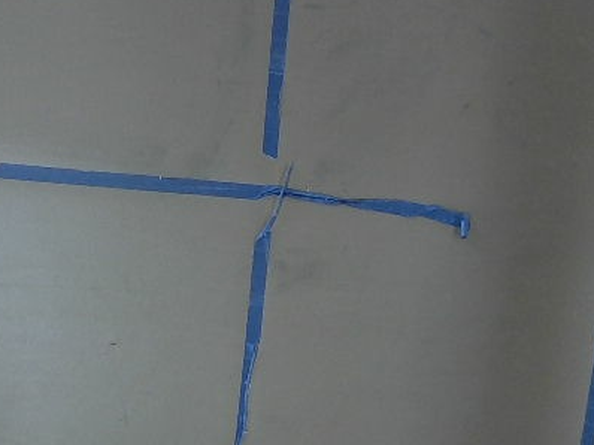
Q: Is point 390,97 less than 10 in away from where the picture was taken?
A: no
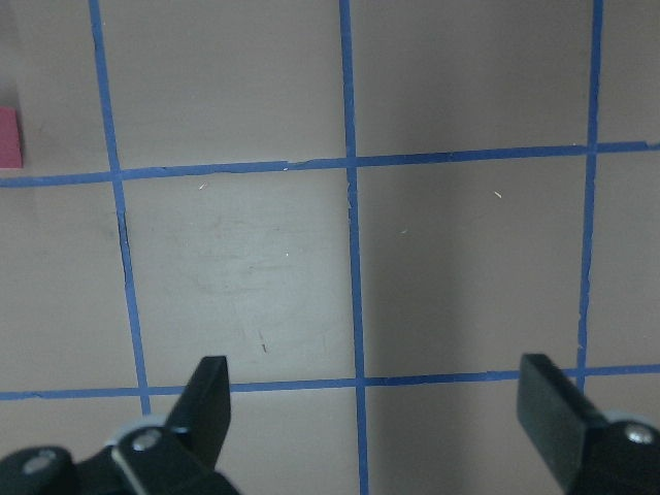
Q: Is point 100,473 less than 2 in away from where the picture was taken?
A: no
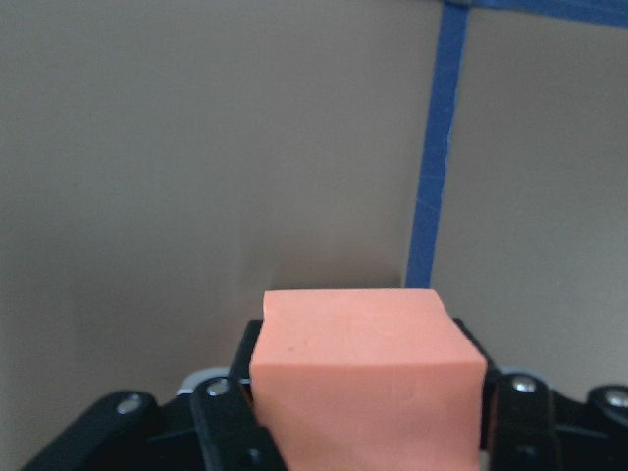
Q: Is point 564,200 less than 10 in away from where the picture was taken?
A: yes
